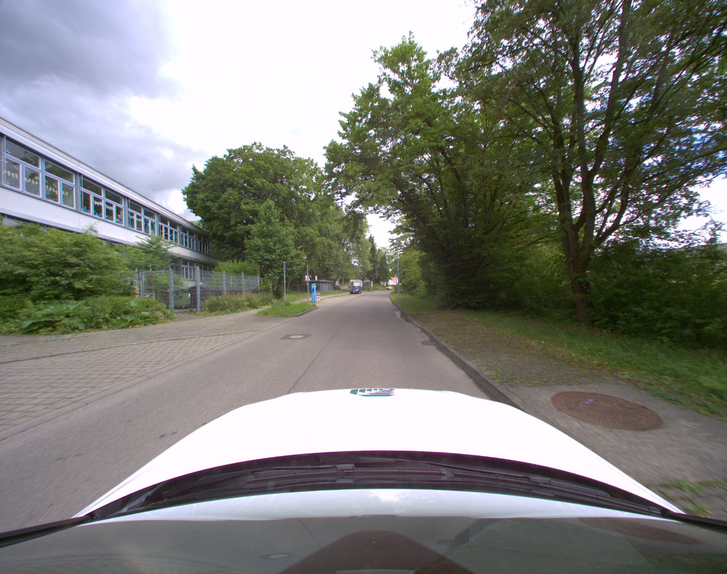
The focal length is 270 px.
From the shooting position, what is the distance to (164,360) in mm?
5659

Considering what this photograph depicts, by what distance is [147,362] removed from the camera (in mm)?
5588

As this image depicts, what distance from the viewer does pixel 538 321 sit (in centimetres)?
962

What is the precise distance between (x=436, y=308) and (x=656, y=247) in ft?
31.0

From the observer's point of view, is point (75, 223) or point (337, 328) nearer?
point (337, 328)

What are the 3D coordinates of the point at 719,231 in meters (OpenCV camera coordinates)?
(8.57, -1.30, 6.65)

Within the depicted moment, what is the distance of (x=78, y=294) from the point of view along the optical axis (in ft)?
32.6

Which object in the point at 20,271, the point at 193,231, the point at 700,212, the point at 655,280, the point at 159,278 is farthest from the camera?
the point at 193,231

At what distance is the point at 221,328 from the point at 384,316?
735cm

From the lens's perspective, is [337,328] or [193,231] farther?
[193,231]

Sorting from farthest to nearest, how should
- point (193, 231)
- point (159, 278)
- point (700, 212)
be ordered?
point (193, 231) > point (159, 278) > point (700, 212)

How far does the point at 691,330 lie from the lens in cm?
559

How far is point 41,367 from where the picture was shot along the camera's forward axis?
17.6 feet

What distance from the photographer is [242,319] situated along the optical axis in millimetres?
12007

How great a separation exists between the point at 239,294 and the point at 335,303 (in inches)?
370

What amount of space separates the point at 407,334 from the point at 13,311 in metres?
12.6

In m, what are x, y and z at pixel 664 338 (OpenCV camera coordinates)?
(6.28, 1.11, 5.78)

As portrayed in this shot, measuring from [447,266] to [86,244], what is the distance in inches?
554

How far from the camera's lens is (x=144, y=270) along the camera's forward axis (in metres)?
16.0

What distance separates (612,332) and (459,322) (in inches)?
163

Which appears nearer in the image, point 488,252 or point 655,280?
point 655,280

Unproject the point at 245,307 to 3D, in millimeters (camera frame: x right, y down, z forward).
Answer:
(-7336, 1304, 16249)

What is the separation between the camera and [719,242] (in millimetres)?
6647
